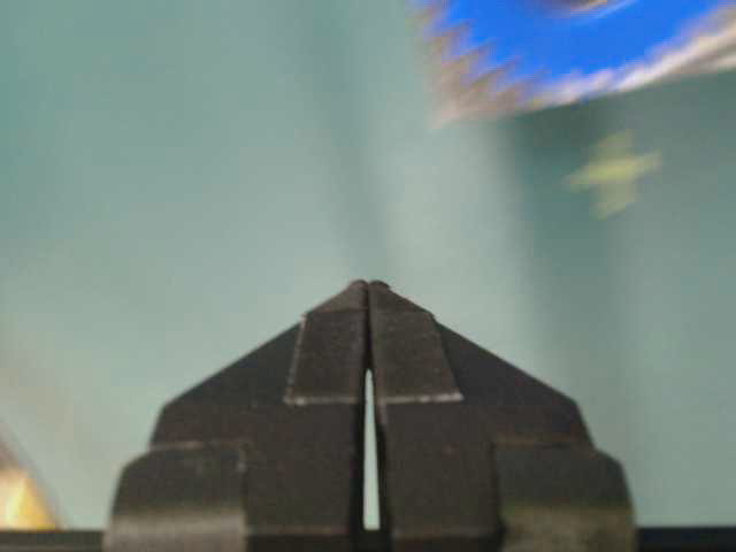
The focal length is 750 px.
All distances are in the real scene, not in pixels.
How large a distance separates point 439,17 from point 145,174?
16.5 centimetres

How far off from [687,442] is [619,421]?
2.7 centimetres

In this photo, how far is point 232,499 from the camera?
0.246 ft

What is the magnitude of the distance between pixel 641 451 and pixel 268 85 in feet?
0.664

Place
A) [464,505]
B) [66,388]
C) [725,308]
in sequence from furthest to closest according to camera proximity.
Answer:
[66,388], [725,308], [464,505]

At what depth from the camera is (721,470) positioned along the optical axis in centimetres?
29.8

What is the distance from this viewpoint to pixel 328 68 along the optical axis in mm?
242

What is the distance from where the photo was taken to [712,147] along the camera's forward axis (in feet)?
0.750

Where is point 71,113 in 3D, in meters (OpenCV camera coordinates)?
(-0.107, -0.064, 0.274)

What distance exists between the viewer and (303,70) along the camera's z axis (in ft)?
0.804

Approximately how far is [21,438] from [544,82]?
342 mm

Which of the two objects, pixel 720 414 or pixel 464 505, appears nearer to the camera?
pixel 464 505

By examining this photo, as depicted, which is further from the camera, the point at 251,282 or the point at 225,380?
the point at 251,282

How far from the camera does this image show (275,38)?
24.1 centimetres

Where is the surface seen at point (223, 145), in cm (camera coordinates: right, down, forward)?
(-5.0, -5.0, 26.7)

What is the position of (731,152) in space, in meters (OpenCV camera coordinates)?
(0.112, -0.041, 0.228)

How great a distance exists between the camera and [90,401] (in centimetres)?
36.0

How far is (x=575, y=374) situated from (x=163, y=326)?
172 millimetres

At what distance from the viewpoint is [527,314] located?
27.8 cm

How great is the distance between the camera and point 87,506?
0.409 m

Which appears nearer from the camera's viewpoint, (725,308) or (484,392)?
(484,392)

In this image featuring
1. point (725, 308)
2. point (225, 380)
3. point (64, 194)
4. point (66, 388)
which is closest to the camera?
point (225, 380)

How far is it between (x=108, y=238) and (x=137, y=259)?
0.046ft
